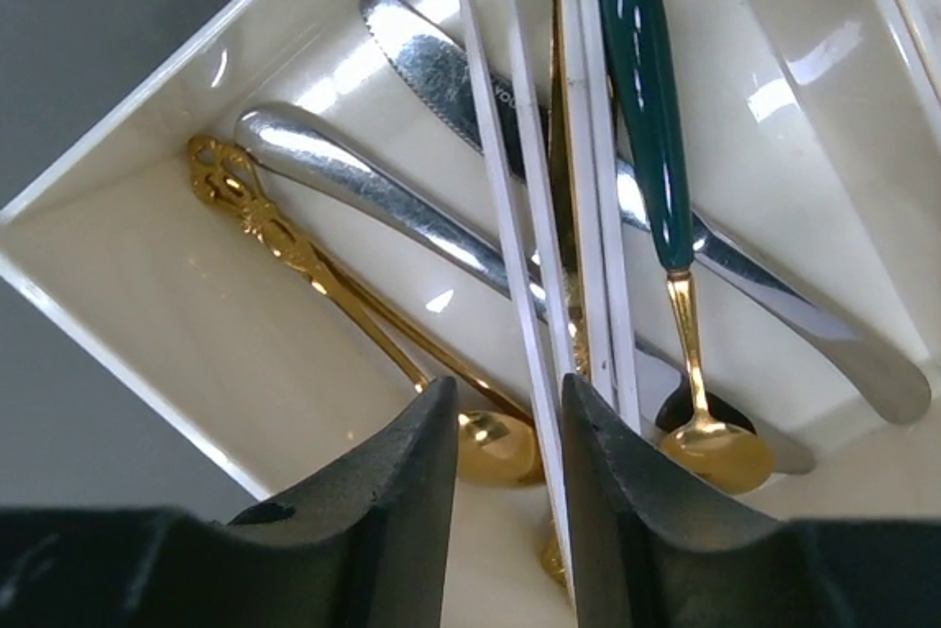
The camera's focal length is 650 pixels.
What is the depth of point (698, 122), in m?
0.185
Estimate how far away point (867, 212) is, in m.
0.193
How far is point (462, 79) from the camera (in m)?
0.176
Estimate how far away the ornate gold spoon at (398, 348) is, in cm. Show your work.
Real size ≈ 15.4 cm
Opposite edges: (191, 140), (532, 482)
Apparent size = sqrt((532 - 191)^2 + (482 - 140)^2) = 483 px
Depth = focal length * real size / apparent size = 650 * 15.4 / 483 = 20.7 cm
